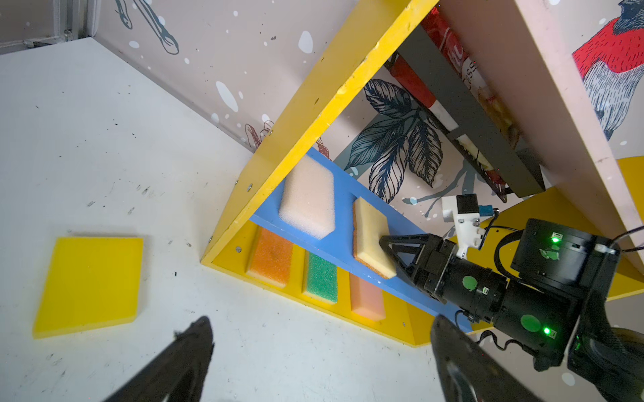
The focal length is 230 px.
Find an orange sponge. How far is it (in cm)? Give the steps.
Pixel: (269, 264)
Edges: (253, 252), (290, 263)
Size in pixels = sqrt((290 - 253)^2 + (263 - 252)^2) = 39 px
Real size ≈ 6.8 cm
Depth = focal length * real size / size in pixels = 230 * 6.8 / 39 = 40.1 cm
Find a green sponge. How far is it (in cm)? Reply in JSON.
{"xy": [320, 271], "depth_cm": 42.9}
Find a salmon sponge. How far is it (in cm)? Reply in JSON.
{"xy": [307, 208], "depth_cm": 28.1}
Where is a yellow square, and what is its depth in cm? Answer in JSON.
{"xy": [90, 295], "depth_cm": 22.9}
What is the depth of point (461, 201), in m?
0.329
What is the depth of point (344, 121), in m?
0.524
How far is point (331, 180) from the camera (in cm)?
35.4
